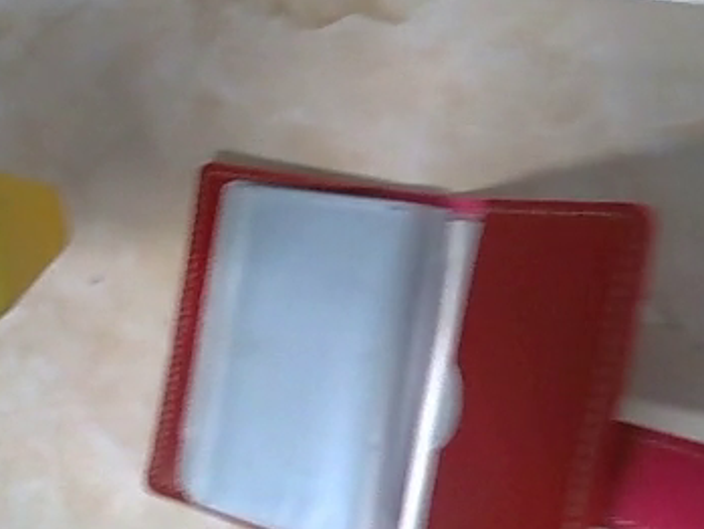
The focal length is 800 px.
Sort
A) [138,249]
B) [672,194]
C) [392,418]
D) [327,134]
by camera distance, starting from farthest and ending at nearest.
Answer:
[138,249]
[327,134]
[392,418]
[672,194]

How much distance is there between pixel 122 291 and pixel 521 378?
150 millimetres

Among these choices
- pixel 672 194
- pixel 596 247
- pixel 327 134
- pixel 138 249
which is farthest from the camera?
pixel 138 249

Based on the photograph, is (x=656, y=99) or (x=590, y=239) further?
(x=656, y=99)

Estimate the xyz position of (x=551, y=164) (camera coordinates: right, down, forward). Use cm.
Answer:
(5.1, -2.6, 20.5)

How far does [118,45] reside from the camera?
0.274 meters

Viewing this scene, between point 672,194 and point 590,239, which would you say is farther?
point 672,194

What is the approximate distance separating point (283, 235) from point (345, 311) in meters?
0.031

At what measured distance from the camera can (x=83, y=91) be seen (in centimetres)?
28.0

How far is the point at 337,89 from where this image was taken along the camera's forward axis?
0.769 ft

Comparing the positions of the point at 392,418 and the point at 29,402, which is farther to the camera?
the point at 29,402

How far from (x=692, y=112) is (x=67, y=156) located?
204 mm

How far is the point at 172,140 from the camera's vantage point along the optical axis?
0.260 m

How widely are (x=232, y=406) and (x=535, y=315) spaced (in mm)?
108

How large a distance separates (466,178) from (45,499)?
0.183 metres

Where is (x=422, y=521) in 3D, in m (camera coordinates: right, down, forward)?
(0.019, 0.068, 0.207)

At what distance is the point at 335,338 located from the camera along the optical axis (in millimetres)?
224

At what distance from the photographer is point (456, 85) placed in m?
0.218

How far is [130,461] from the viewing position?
10.18 inches

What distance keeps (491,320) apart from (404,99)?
0.074 metres

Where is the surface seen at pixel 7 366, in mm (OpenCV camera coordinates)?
(-126, 37, 287)

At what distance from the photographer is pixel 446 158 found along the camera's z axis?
0.715 feet

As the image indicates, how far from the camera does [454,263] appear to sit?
0.213 metres
